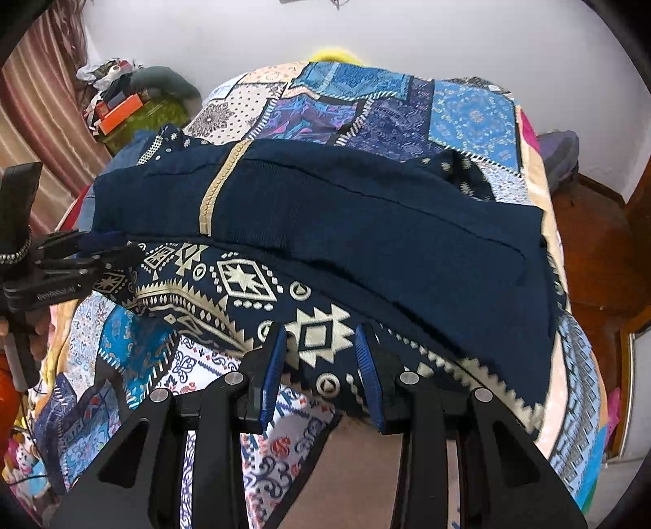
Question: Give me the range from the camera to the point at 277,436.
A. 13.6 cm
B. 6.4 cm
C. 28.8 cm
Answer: A

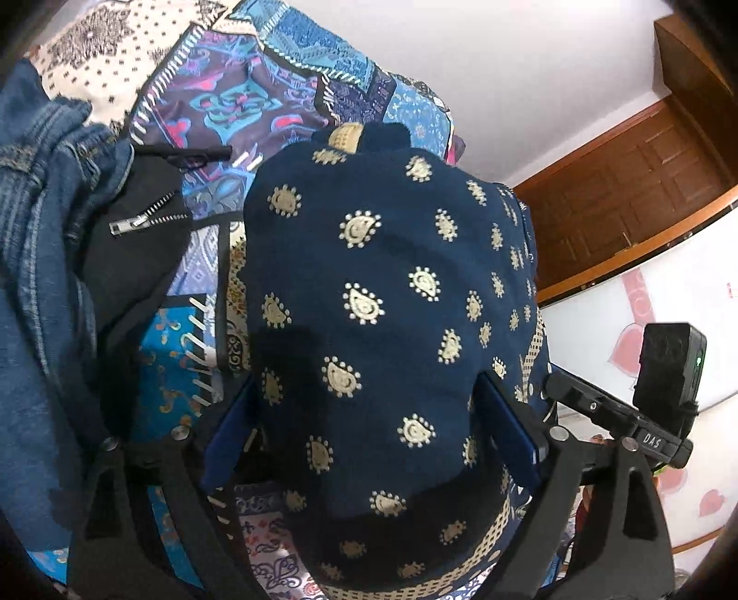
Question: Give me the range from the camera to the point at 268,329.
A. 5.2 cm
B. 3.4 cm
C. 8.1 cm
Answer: C

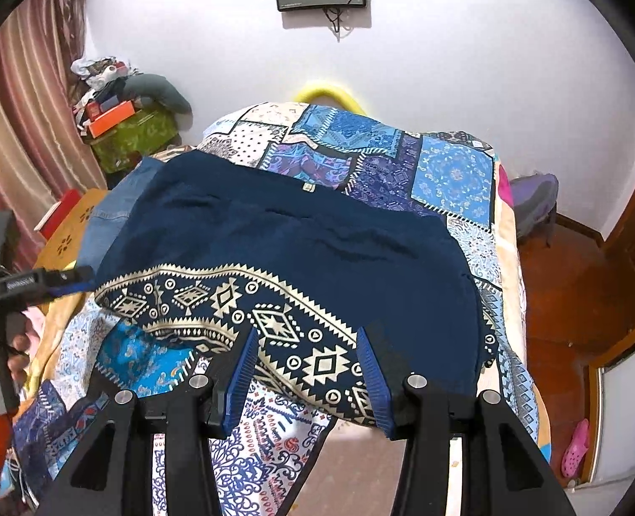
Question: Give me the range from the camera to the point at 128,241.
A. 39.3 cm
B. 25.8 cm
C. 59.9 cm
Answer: B

